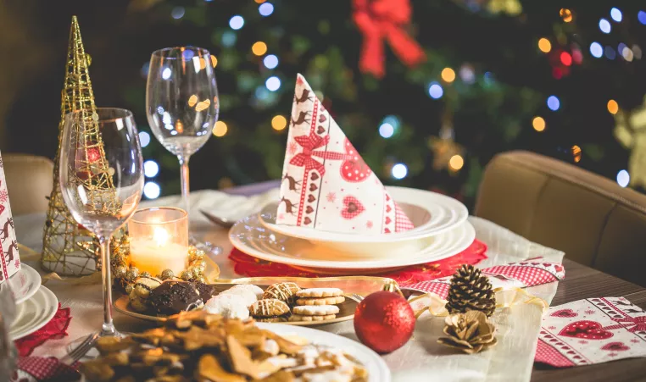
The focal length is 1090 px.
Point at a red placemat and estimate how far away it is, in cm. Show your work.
Pixel: (397, 275)
Edge pixels: (234, 270), (486, 257)
Apparent span = √((486 - 234)² + (270 - 257)²) = 252 px
True span ≈ 28.2 cm
Depth = focal length · true span / apparent span = 1090 · 28.2 / 252 = 122.0 cm
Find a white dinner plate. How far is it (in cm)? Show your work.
Pixel: (341, 260)
Edge pixels: (231, 241), (470, 245)
Apparent span = √((470 - 231)² + (245 - 241)²) = 239 px
True span ≈ 27.0 cm
Depth = focal length · true span / apparent span = 1090 · 27.0 / 239 = 123.1 cm
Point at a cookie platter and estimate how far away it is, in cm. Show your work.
Pixel: (236, 302)
Edge pixels: (116, 299), (355, 306)
Apparent span = √((355 - 116)² + (306 - 299)²) = 239 px
True span ≈ 23.2 cm
Depth = focal length · true span / apparent span = 1090 · 23.2 / 239 = 105.8 cm
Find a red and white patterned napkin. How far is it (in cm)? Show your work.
Pixel: (331, 176)
Edge pixels: (297, 76), (366, 234)
Apparent span = √((366 - 297)² + (234 - 76)²) = 172 px
True span ≈ 19.2 cm
Depth = focal length · true span / apparent span = 1090 · 19.2 / 172 = 121.7 cm
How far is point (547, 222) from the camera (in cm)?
153.0
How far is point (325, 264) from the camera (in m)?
1.18
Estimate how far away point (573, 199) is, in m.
1.48
